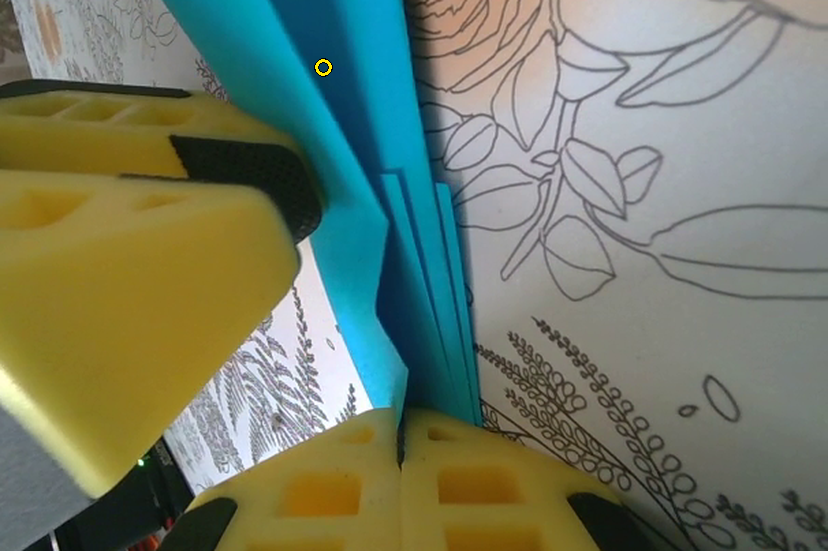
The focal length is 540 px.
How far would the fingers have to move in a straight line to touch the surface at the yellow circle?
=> ~6.2 cm
